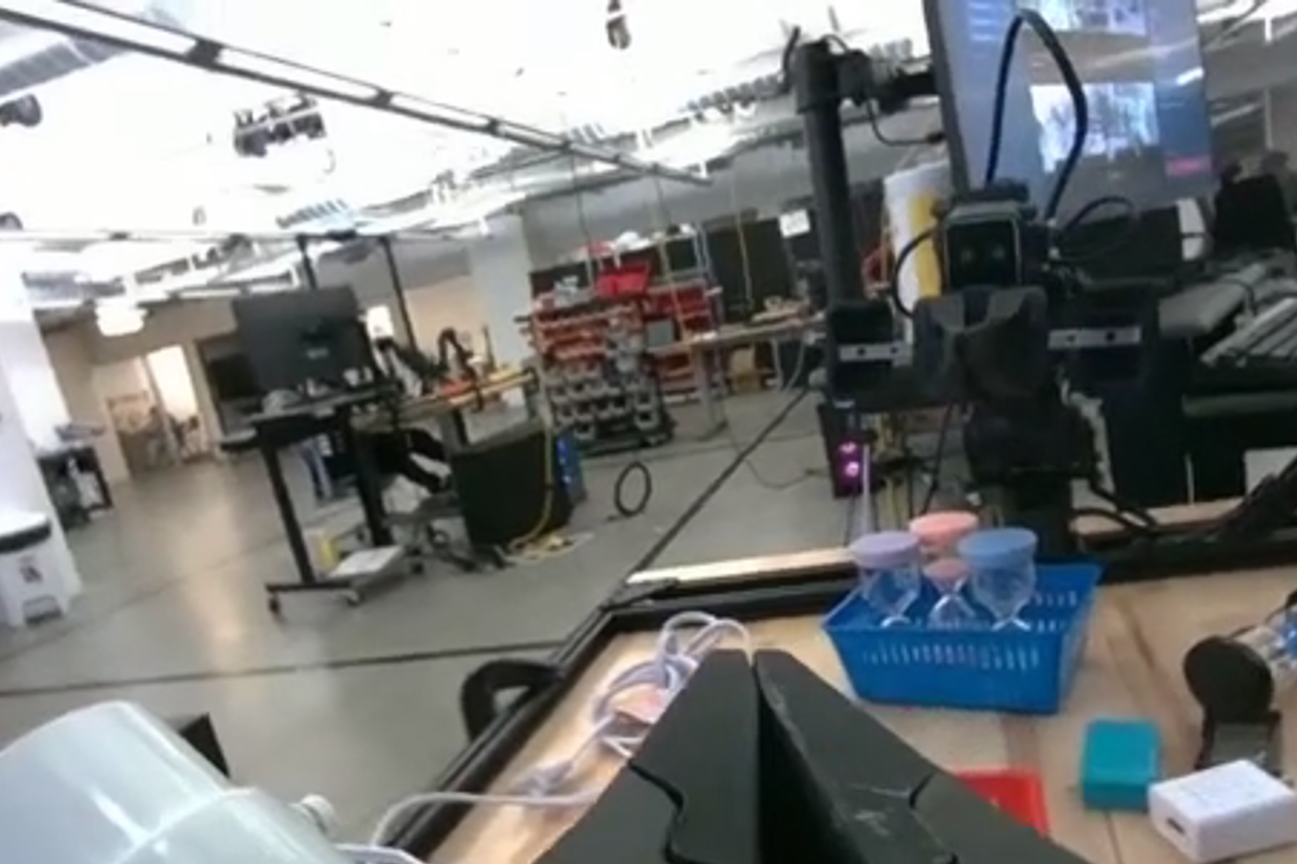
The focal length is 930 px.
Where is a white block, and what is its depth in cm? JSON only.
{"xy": [1223, 808], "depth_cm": 38.8}
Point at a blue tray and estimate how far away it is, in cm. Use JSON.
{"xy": [982, 670], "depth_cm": 54.8}
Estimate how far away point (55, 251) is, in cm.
533.3
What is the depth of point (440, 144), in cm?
517.1
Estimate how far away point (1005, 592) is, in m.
0.548
